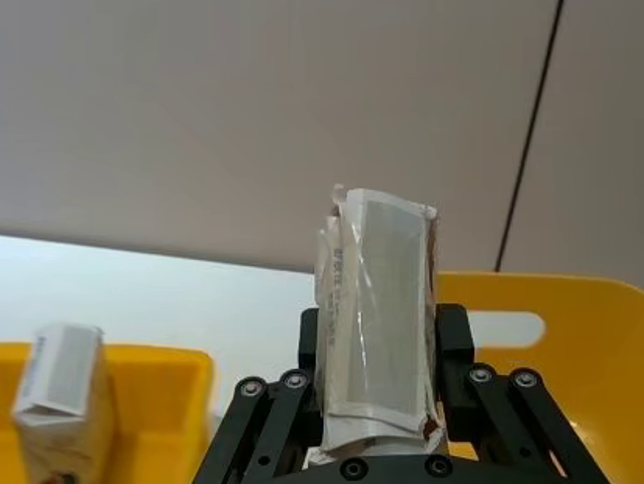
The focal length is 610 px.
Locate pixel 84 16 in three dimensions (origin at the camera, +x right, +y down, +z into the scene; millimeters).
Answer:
(-173, -165, 454)

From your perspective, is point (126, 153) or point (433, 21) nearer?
point (433, 21)

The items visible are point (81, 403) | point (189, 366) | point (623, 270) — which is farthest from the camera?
point (623, 270)

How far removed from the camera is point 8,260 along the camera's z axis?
21.38 inches

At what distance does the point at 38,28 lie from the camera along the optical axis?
465 mm

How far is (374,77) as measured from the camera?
0.45 m

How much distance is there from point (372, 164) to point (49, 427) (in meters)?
0.30

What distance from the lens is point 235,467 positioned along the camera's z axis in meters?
0.14

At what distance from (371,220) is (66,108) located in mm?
426

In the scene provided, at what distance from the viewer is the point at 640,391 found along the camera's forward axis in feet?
1.22

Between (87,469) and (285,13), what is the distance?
1.030ft

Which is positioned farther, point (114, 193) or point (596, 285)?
point (114, 193)

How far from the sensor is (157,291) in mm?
523

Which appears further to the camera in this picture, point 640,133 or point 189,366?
point 640,133

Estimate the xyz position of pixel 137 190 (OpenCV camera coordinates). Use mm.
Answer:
(-159, -45, 541)

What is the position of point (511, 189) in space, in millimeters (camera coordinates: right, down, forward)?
(153, -43, 488)

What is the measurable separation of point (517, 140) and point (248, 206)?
23.1 cm

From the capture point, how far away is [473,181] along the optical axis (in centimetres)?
48.9

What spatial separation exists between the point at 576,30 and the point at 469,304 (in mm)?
201

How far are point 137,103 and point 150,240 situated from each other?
0.14 meters

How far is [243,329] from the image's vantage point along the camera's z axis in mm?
495

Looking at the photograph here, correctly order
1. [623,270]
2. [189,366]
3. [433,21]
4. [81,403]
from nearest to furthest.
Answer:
[81,403]
[189,366]
[433,21]
[623,270]

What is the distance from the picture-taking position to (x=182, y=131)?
1.642 feet
